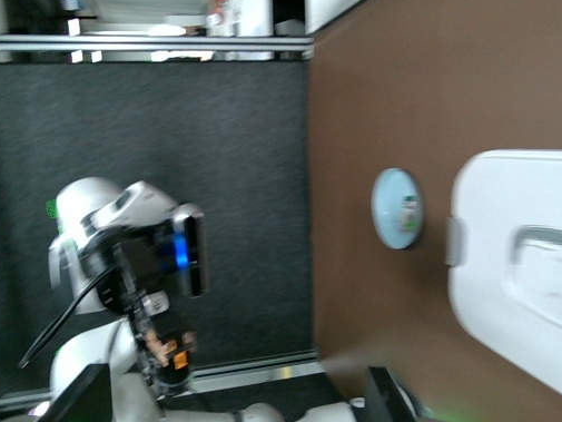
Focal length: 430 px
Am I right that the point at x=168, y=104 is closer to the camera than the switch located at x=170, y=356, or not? No.
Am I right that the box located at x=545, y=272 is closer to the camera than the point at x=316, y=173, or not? Yes.
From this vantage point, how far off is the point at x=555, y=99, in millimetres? The depth is 591 millimetres.
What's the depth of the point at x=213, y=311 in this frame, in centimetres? Roughly 163.8 centimetres.
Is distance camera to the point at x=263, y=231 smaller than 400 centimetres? Yes.
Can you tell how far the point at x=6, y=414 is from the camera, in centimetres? 142.3 centimetres, roughly.
